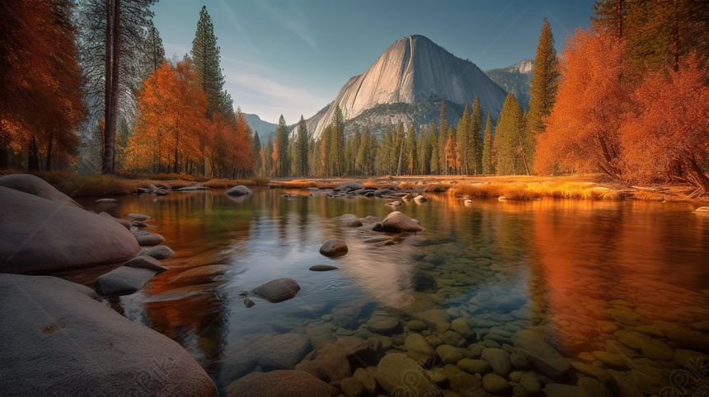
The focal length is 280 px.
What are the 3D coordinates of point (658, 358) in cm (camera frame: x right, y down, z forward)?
(275, 145, 256)

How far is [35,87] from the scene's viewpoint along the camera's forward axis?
12891mm

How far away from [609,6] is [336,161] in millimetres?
59514

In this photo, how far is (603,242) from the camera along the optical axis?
734 centimetres

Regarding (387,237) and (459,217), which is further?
(459,217)

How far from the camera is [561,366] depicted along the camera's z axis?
2.48 metres

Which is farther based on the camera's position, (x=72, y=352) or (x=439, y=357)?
(x=439, y=357)

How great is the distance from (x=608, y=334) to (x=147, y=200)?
66.1ft

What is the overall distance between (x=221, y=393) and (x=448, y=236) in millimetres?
7158

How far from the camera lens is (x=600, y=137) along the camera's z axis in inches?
746

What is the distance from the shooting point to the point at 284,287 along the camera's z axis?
414cm

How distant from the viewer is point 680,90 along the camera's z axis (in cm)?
1279

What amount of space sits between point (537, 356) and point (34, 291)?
15.3 ft

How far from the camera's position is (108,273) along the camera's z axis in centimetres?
418

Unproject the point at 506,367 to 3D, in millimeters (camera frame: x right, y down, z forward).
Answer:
(1334, 1485, 2480)

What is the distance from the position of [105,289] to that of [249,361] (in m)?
2.79

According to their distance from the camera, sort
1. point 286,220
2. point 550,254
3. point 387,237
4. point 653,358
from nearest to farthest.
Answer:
point 653,358 < point 550,254 < point 387,237 < point 286,220

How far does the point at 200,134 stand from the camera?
102 feet

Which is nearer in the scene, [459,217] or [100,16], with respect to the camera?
[459,217]

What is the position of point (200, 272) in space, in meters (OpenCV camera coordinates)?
(-2.70, 1.30, 4.98)

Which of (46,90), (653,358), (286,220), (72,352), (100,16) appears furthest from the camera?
(100,16)

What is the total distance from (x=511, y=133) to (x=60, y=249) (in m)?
54.7

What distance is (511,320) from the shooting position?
10.9 feet
